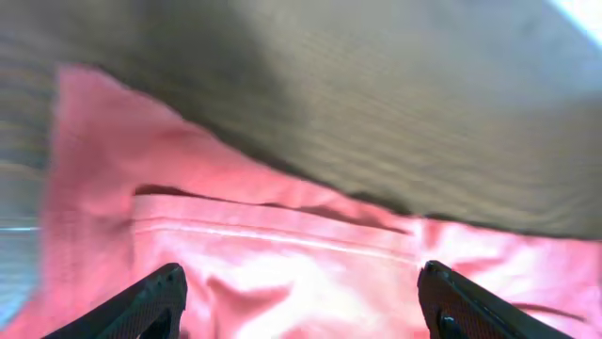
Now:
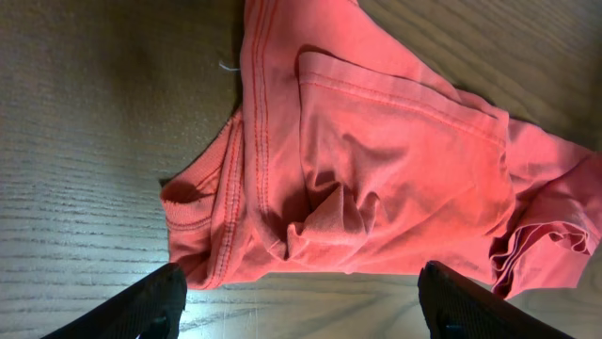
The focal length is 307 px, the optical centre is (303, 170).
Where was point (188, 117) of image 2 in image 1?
hidden
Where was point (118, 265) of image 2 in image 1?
out of view
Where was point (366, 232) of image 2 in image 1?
out of view
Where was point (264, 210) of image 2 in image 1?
out of view
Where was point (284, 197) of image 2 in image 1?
out of view
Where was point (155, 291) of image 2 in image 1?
on the gripper
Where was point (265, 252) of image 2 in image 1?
out of view
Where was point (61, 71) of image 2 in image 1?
out of view
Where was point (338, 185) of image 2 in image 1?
out of view
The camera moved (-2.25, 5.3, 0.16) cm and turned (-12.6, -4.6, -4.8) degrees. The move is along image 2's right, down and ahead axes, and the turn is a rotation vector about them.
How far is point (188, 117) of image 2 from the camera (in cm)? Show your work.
Match in image 1: hidden, so can't triangulate
Estimated depth ≈ 17.2 cm
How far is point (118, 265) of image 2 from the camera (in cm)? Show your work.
Match in image 1: out of view, so can't triangulate
Estimated depth ≈ 16.9 cm
